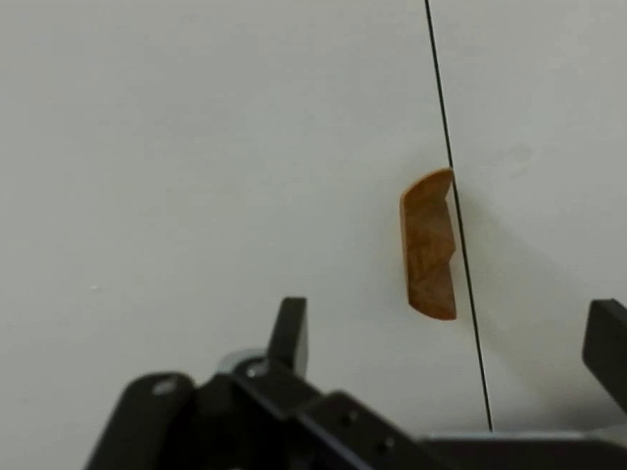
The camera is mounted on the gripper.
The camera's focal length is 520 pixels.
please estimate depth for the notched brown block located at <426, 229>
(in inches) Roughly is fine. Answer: approx. 9 inches
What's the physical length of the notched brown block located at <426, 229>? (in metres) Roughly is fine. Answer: approx. 0.07 metres
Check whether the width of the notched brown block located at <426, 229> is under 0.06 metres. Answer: yep
